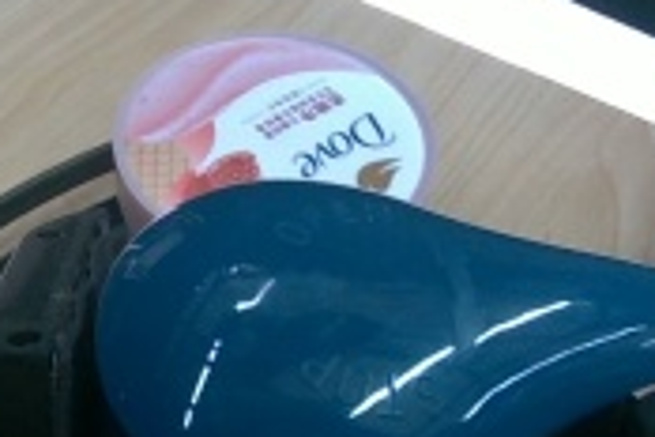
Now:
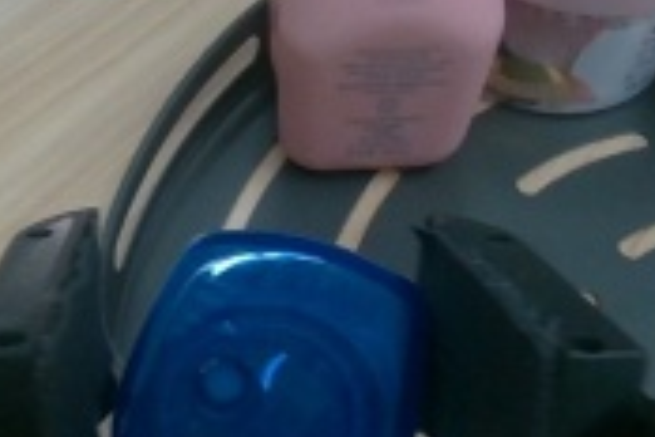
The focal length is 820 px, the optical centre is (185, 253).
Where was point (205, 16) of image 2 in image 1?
out of view
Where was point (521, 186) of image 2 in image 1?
out of view
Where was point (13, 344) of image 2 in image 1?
on the gripper
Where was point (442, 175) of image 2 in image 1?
out of view
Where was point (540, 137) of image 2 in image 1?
hidden
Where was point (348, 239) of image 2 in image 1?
out of view
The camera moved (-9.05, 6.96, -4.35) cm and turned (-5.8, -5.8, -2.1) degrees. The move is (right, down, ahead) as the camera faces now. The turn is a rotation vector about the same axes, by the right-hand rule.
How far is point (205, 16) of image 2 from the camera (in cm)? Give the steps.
In image 1: out of view, so can't triangulate
Depth by eye ≈ 36.0 cm
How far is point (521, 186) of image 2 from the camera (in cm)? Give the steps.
In image 1: out of view, so can't triangulate
Depth by eye ≈ 29.9 cm
